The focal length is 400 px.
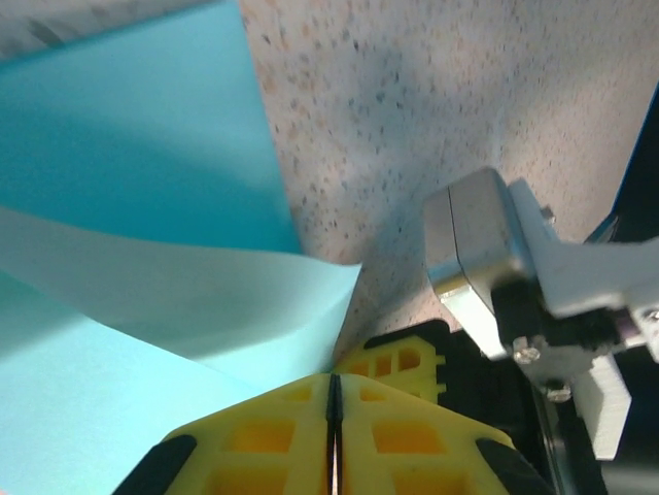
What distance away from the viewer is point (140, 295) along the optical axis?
0.098 meters

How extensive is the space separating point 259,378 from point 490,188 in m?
0.098

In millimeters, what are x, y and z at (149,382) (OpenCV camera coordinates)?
(-52, 39, 115)

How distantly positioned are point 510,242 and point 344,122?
67mm

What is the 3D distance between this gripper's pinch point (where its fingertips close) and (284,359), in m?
0.054

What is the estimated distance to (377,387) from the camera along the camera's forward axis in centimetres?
8.1

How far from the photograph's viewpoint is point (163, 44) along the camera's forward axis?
86 mm

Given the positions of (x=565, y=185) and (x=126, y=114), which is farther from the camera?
(x=565, y=185)

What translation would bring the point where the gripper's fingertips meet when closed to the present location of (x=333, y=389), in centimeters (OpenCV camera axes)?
(-0.1, -0.5, -1.1)

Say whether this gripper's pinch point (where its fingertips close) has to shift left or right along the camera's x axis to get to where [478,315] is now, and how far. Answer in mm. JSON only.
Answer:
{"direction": "right", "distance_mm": 36}

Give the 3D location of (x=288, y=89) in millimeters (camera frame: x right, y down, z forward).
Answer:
(-11, -44, 112)

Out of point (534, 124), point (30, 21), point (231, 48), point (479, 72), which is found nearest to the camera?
point (30, 21)

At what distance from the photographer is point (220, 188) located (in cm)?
10.8

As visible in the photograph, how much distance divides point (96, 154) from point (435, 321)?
133 millimetres

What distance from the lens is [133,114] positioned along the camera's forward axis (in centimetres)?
8.7

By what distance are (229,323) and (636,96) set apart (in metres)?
0.481

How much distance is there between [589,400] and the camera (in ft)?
0.387

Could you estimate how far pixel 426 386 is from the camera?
14.6 cm

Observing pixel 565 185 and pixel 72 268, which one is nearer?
pixel 72 268

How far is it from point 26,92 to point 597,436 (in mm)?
167

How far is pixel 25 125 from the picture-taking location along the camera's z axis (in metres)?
0.074

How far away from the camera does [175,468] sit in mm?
55

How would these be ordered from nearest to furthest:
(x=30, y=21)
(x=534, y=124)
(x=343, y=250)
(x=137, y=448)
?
1. (x=30, y=21)
2. (x=137, y=448)
3. (x=343, y=250)
4. (x=534, y=124)

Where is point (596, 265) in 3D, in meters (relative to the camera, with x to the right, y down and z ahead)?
(0.058, 0.004, 0.086)

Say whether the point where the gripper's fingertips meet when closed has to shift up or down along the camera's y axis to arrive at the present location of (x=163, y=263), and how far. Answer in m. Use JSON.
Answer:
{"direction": "up", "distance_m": 0.030}

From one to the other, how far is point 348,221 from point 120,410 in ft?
0.312

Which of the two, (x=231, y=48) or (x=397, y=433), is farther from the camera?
(x=231, y=48)
